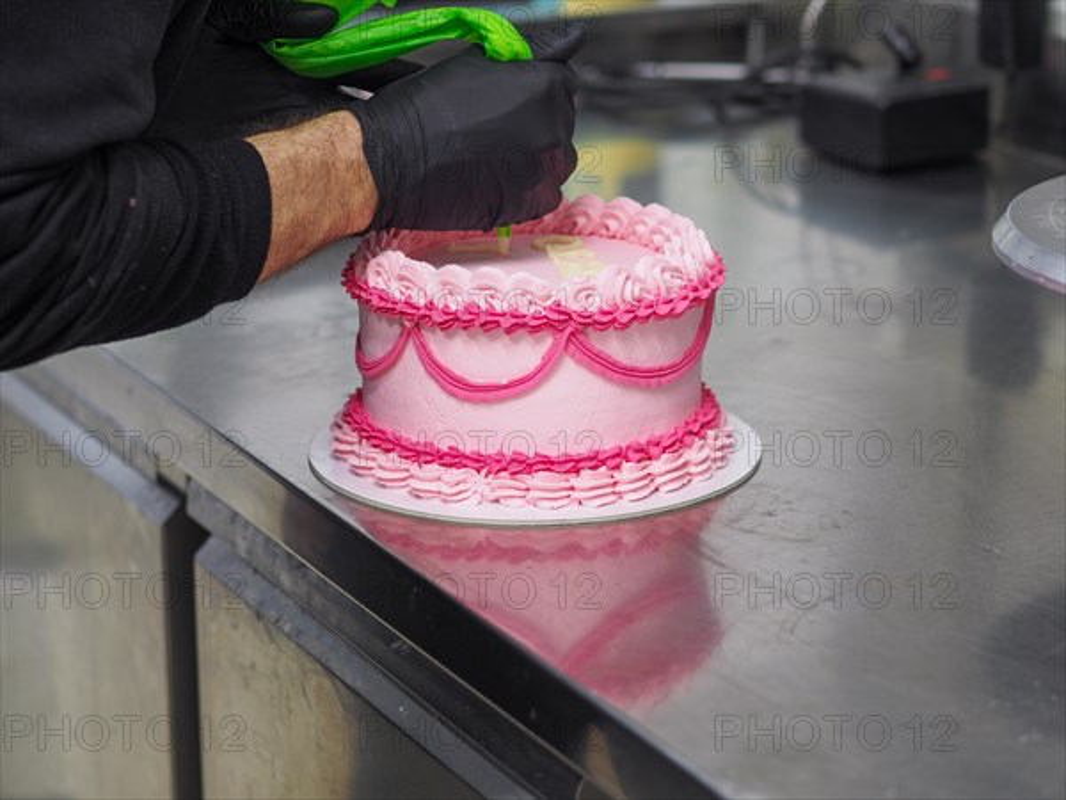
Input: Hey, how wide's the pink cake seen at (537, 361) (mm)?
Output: 157 millimetres
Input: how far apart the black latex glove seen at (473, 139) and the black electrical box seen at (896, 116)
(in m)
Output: 0.570 metres
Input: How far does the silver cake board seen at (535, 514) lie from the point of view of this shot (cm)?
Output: 116.6 centimetres
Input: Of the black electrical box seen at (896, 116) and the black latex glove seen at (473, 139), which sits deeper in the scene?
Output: the black electrical box
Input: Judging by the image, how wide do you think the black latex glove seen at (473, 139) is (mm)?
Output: 103 millimetres
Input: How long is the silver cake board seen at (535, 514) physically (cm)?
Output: 20.3 centimetres
